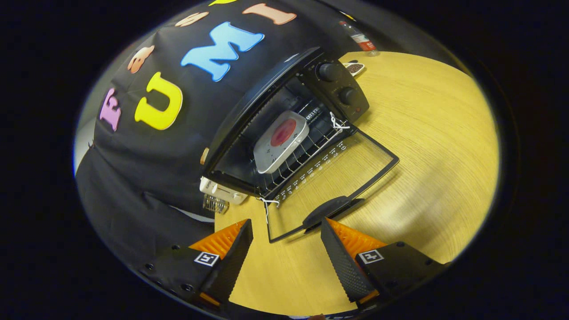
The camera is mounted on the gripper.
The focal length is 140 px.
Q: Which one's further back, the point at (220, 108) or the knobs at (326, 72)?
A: The point at (220, 108)
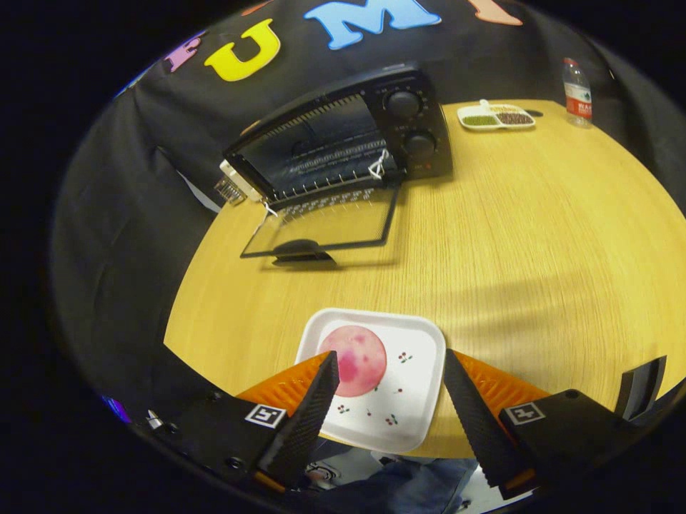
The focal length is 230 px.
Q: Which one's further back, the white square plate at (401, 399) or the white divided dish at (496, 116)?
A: The white divided dish
